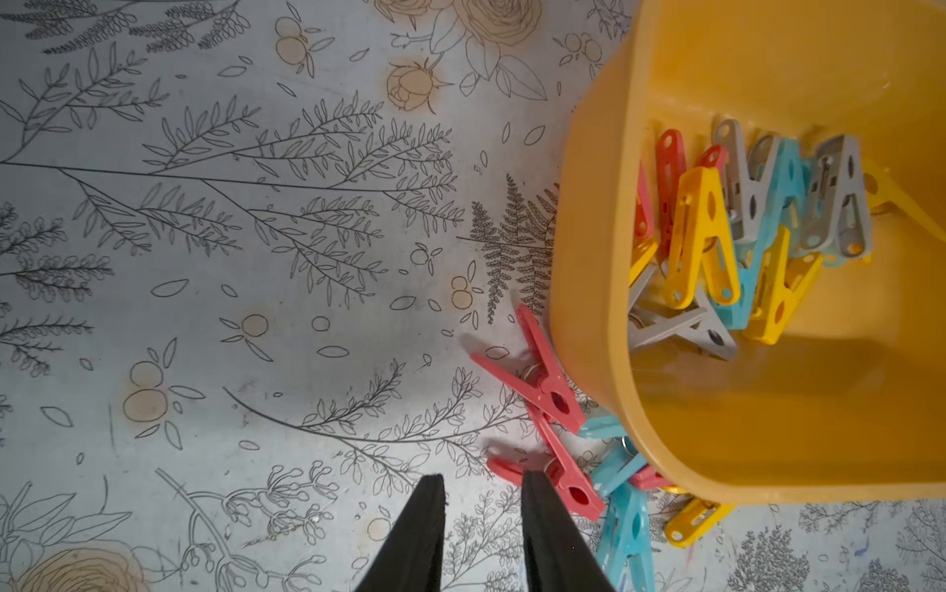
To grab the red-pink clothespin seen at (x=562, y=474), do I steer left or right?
It's right for the red-pink clothespin seen at (x=562, y=474).
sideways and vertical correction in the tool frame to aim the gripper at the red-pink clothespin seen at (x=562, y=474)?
You'd move 37 millimeters right and 41 millimeters down.
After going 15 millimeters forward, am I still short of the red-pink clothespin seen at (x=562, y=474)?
yep
